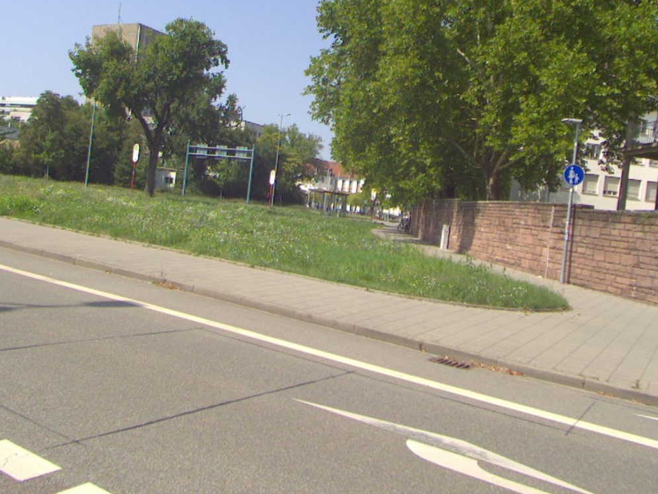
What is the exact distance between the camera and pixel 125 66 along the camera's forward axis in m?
36.6

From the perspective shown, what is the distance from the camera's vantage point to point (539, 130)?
870 inches

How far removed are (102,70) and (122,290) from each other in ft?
98.8

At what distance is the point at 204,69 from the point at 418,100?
17354mm

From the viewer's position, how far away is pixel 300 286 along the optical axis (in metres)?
11.9

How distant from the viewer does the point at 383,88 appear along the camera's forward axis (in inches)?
1033

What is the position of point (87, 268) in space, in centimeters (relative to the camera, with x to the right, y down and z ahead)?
(-443, 38, 1175)

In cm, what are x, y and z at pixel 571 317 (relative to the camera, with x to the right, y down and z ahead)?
(447, 123, 1232)

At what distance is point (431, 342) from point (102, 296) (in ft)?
15.1

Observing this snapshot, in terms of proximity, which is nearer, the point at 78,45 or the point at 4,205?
the point at 4,205

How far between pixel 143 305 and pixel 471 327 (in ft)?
15.9

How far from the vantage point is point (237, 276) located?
477 inches

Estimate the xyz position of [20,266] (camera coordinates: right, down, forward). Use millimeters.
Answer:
(-5254, 314, 10819)

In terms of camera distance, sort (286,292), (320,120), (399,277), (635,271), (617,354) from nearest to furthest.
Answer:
(617,354), (286,292), (399,277), (635,271), (320,120)

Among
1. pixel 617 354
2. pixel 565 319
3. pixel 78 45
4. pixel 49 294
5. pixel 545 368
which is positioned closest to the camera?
pixel 545 368

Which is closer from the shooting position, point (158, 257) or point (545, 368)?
point (545, 368)

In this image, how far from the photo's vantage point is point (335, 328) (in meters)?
9.26

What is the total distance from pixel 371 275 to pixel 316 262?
1.40 meters

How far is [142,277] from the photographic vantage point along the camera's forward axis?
11.2m

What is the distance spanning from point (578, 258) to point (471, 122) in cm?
1394

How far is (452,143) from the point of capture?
3623 centimetres

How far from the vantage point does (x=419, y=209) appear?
42.3m

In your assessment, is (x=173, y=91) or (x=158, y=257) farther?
(x=173, y=91)
